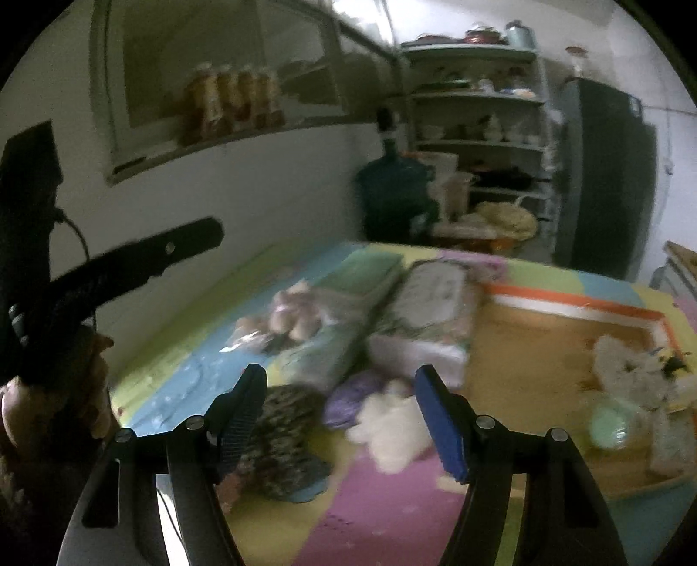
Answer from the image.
Depth reading at the spot at pixel x=284, y=392? Round it.
9 in
Work out how far the spot at pixel x=451, y=151 is from the camera's viewpoint. Round it.
67 in
Quick one: depth of the spot at pixel x=438, y=238? Round it.
38 in
Depth estimate for the spot at pixel x=538, y=248, please. Round it.
37 in
Find out if the spot at pixel x=189, y=432 is farther than 2 in from the camera
(Y/N)
Y
Quick one: depth of the spot at pixel x=509, y=263? Round it.
15 in
